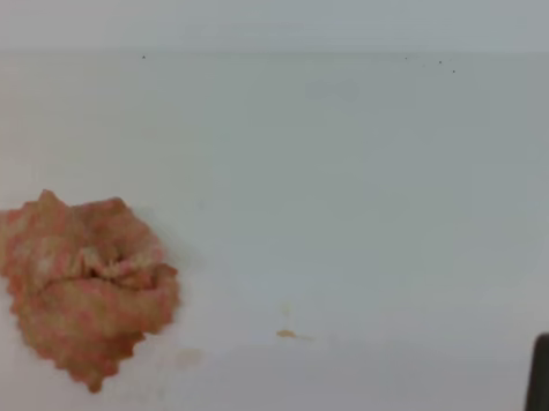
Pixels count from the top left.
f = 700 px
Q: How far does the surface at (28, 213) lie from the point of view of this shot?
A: 35.9 cm.
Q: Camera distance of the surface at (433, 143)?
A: 48.6 cm.
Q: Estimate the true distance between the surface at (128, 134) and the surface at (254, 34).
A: 17.9 cm.
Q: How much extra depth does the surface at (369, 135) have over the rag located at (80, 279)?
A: 15.9 cm.
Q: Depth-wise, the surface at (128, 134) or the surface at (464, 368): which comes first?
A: The surface at (464, 368).
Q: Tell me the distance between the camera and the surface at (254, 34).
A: 61.3 cm.
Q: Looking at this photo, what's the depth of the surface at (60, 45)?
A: 61.2 cm.
